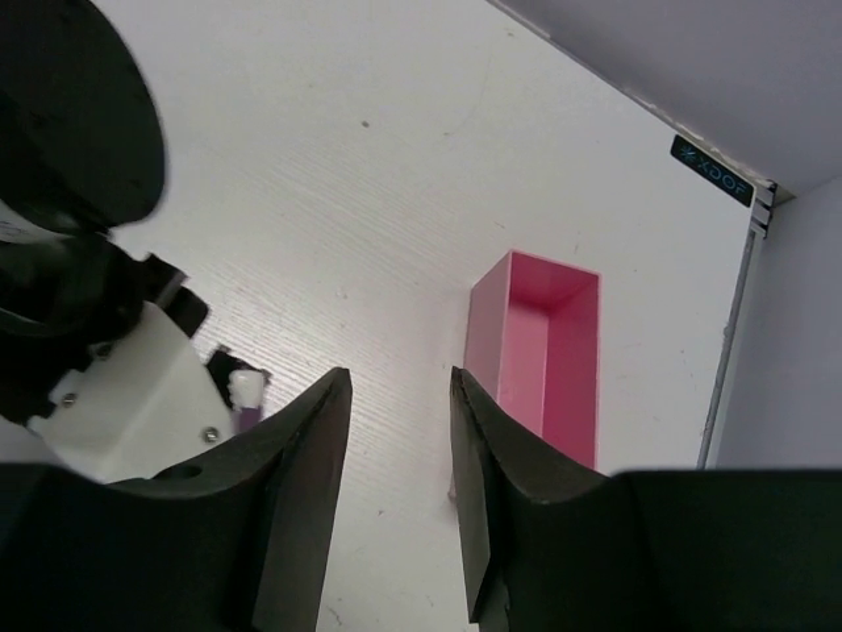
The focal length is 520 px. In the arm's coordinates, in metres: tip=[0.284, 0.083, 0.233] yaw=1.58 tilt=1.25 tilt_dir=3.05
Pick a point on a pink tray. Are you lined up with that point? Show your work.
Pink tray: pixel (533, 319)
Going straight down, the gripper lands at: (317, 454)
Error right in the picture: about 0.167 m
Error up in the picture: about 0.114 m
Picture right, in the arm's axes = (cos(yaw), sin(yaw)) = (cos(1.58), sin(1.58)) = (-0.009, 1.000)
Picture up, in the arm's axes = (-sin(yaw), cos(yaw)) = (-1.000, -0.009)
Move = error right * picture right + error up * picture up = 0.167 * (-0.009, 1.000) + 0.114 * (-1.000, -0.009) = (-0.116, 0.166) m
New position = tip + move = (0.284, 0.083) + (-0.116, 0.166) = (0.168, 0.249) m
Distance to move = sqrt((-0.116)^2 + 0.166^2) = 0.203 m
Lined up (within 0.02 m)? 0.203 >= 0.02, so no
